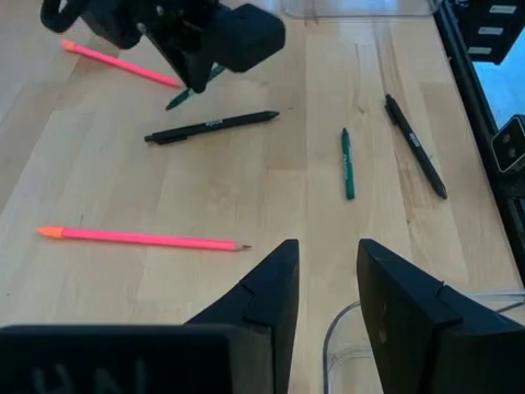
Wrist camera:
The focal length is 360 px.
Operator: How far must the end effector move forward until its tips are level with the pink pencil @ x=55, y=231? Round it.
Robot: 19 centimetres.
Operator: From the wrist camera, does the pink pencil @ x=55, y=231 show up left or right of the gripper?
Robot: Left.
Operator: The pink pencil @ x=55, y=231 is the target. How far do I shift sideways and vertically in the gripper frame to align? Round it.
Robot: 23 centimetres left / 8 centimetres down.
